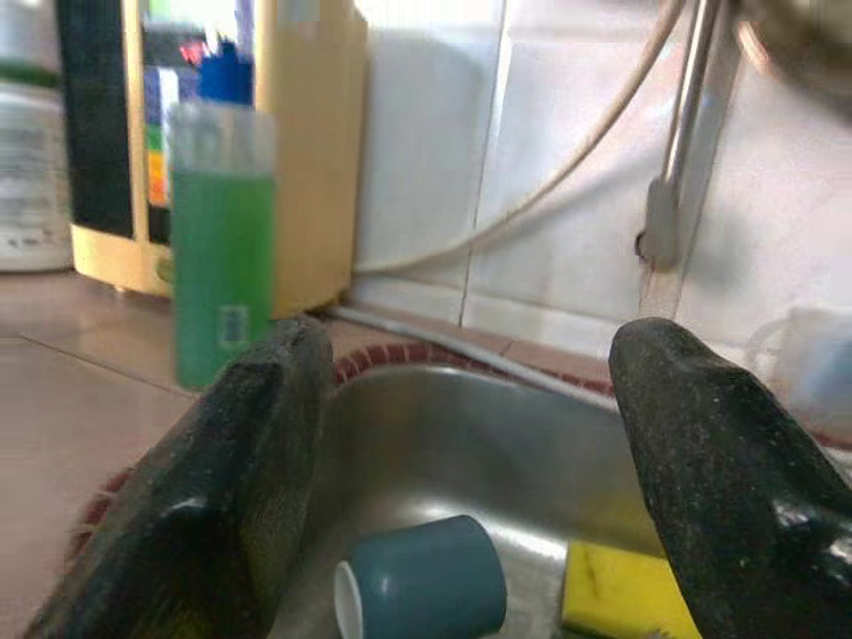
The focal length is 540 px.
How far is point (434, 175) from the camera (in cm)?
50.6
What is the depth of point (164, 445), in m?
0.064
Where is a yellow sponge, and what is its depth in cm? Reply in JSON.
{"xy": [625, 586], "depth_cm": 38.3}
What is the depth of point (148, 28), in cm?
37.9
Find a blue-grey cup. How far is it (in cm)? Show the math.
Pixel: (424, 577)
Edges: (334, 577), (503, 577)
Apparent size = 503 − 334 = 169 px
True size ≈ 10.4 cm
Depth = focal length × true size / apparent size = 540 × 10.4 / 169 = 33.2 cm
